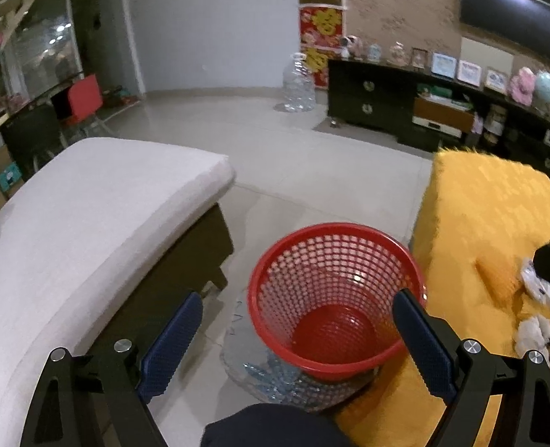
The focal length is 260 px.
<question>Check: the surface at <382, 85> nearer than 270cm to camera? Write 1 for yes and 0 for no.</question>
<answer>1</answer>
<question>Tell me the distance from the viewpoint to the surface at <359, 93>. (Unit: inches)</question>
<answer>48.9in</answer>
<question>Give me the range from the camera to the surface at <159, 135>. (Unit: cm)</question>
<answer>180.6cm</answer>
